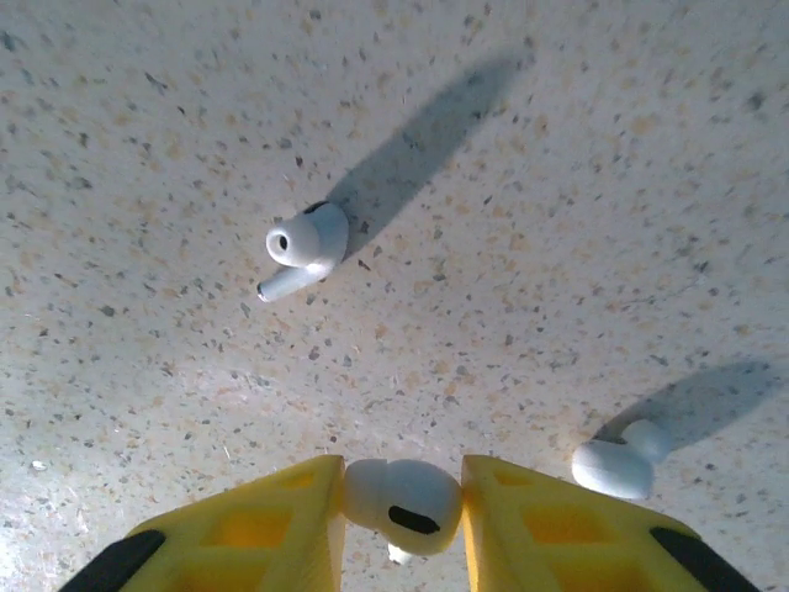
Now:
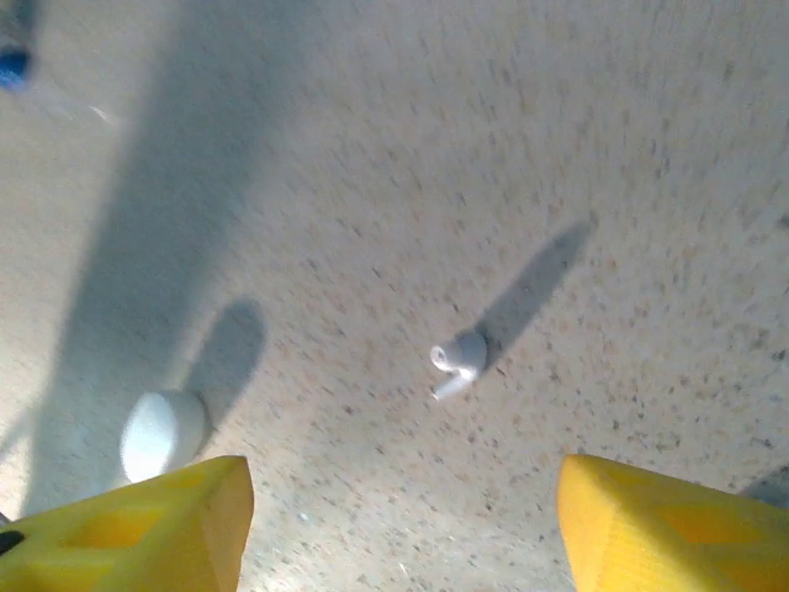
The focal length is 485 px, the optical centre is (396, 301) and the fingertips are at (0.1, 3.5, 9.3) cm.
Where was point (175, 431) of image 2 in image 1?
out of view
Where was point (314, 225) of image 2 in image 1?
out of view
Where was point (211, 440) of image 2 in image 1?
out of view
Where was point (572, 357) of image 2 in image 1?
[468, 252]
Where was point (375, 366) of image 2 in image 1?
[156, 248]
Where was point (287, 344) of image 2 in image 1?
out of view
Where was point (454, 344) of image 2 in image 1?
[304, 226]
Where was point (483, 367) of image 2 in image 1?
[341, 259]
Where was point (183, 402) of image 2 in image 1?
out of view
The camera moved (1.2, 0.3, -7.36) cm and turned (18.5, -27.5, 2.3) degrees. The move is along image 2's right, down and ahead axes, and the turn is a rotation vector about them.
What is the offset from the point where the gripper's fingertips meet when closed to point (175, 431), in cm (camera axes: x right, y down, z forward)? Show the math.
Match in image 1: out of view, so can't triangulate
Depth ≈ 26.1 cm
Right of the camera = (x − centre x) × depth ÷ focal length = (175 − 396) × 26.1 ÷ 485 = -11.9 cm
Down from the camera = (y − centre y) × depth ÷ focal length = (431 − 301) × 26.1 ÷ 485 = 7.0 cm
From the fingertips = (right, down, depth) − fingertips = (-11.9, 7.0, 26.1) − (0.1, 3.5, 9.3) = (-12.0, 3.5, 16.8) cm
Would closing now pinch that exact spot? no
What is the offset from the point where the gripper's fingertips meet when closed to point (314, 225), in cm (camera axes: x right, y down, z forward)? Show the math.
Match in image 1: out of view, so can't triangulate
Depth ≈ 24.5 cm
Right of the camera = (x − centre x) × depth ÷ focal length = (314 − 396) × 24.5 ÷ 485 = -4.1 cm
Down from the camera = (y − centre y) × depth ÷ focal length = (225 − 301) × 24.5 ÷ 485 = -3.8 cm
From the fingertips = (right, down, depth) − fingertips = (-4.1, -3.8, 24.5) − (0.1, 3.5, 9.3) = (-4.2, -7.3, 15.2) cm
Would closing now pinch that exact spot? no
